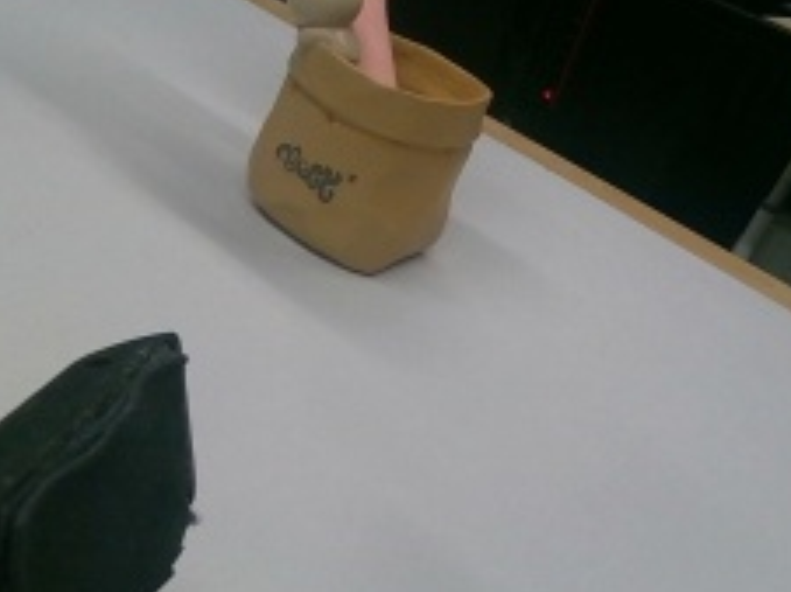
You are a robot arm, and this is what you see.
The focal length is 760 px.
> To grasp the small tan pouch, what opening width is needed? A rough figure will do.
8 cm.
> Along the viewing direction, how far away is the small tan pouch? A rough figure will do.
28 cm.
